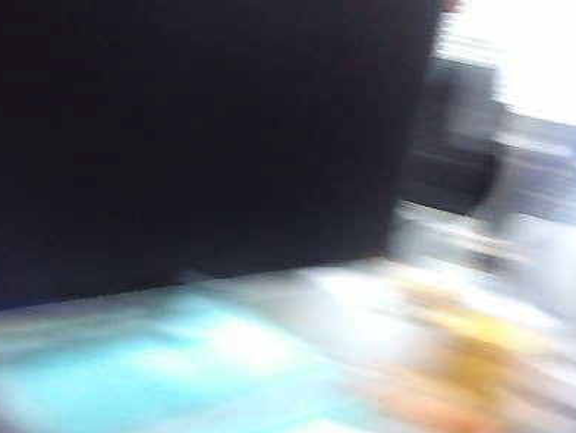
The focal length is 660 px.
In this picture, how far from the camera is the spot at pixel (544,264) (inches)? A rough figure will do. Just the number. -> 33
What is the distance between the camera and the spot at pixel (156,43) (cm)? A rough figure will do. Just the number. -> 38
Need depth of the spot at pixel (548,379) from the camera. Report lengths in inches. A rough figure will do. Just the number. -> 33
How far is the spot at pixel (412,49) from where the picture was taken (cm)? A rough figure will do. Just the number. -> 53
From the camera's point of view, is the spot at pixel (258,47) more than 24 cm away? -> yes
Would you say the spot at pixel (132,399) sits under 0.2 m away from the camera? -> no
